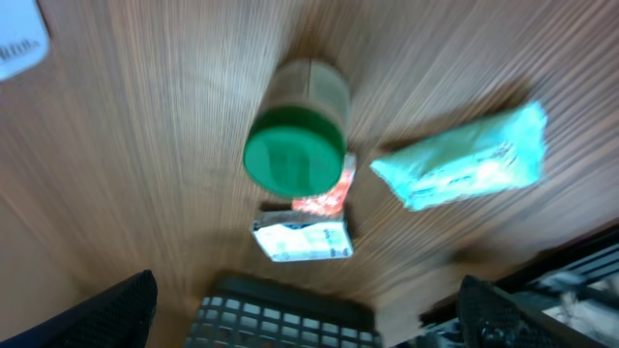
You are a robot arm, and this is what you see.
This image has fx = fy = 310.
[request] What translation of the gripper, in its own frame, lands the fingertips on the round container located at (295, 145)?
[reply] Left: 7 mm, up: 7 mm and forward: 107 mm
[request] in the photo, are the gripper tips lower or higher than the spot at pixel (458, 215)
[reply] Lower
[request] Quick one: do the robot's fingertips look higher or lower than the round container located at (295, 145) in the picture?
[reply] Lower
